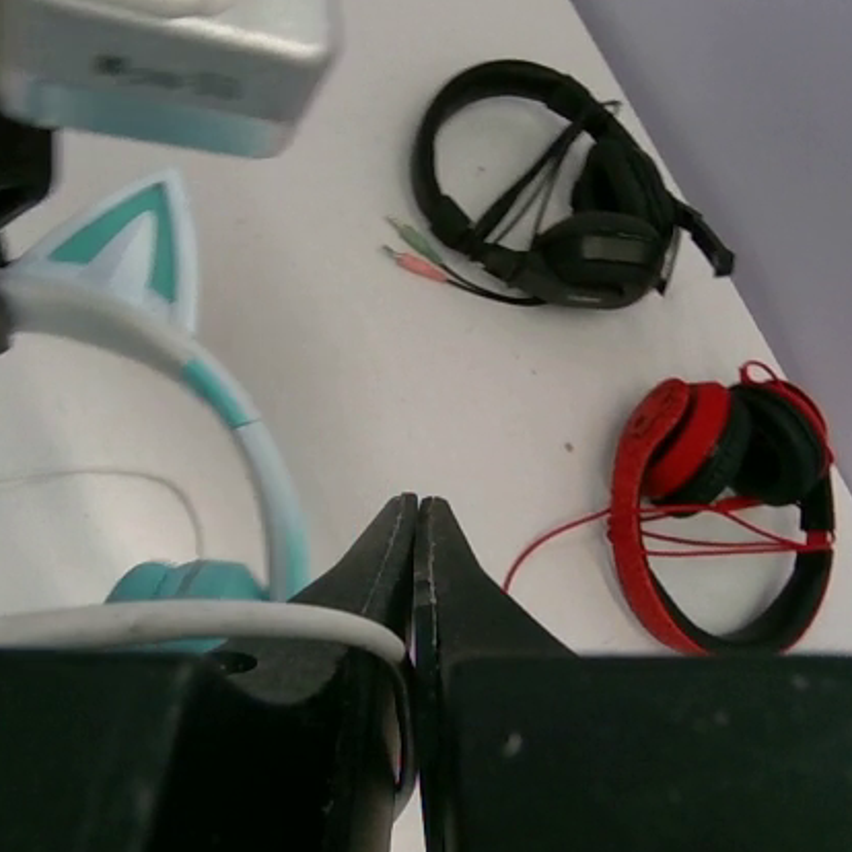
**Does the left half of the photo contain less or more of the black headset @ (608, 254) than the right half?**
less

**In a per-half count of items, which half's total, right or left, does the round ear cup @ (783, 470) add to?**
right

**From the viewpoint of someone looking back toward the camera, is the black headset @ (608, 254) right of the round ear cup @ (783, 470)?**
yes

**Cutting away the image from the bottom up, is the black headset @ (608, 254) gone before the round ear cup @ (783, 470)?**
no

